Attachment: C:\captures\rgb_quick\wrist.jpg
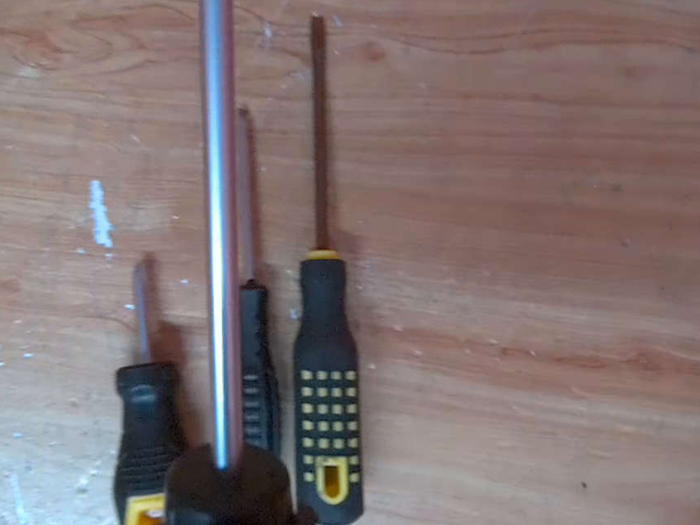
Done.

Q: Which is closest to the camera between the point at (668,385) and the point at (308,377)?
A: point at (308,377)
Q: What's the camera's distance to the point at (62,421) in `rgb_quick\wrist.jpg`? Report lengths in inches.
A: 8.4
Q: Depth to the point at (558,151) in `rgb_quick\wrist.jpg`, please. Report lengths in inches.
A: 10.0
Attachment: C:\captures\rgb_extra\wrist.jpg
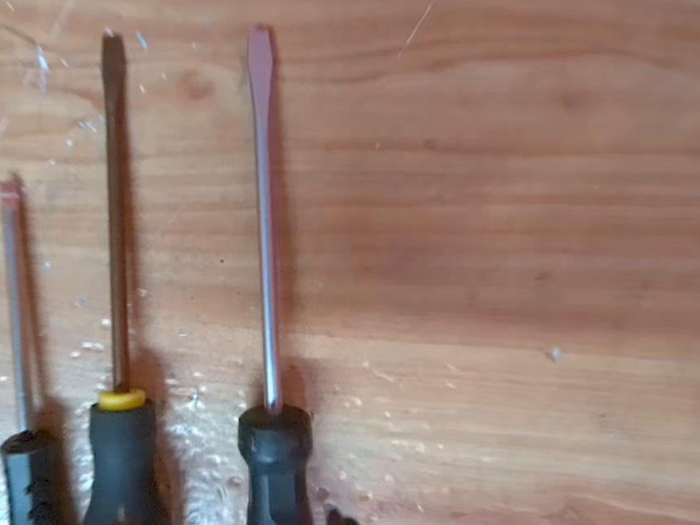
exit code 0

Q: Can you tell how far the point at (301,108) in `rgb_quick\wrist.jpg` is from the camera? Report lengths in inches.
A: 9.3
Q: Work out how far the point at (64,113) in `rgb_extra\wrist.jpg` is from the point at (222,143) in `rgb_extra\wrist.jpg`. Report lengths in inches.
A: 1.9
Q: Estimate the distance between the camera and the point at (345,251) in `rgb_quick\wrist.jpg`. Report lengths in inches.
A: 9.3
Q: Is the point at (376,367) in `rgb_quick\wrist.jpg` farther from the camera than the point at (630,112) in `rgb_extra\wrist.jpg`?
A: yes
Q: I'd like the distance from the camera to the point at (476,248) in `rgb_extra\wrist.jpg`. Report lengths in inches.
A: 6.6
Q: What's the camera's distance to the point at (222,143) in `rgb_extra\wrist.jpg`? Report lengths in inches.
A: 6.1
